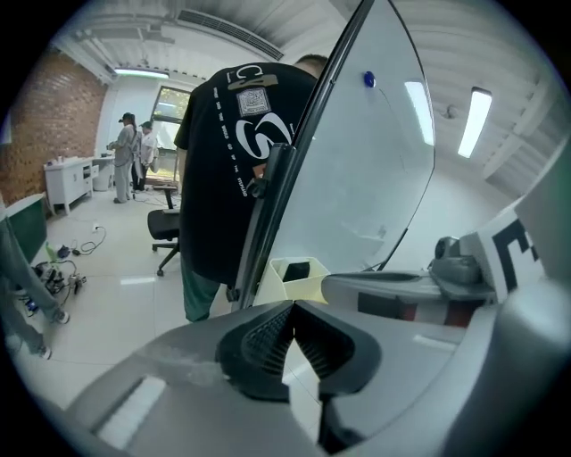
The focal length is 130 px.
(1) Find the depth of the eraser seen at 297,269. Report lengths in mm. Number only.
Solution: 241
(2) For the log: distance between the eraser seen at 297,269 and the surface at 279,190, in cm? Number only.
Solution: 14.8
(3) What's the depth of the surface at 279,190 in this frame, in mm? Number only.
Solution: 159
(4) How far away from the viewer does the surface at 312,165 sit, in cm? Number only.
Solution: 17.7
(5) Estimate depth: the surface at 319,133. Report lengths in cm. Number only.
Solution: 15.6
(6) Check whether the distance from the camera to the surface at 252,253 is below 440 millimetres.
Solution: yep
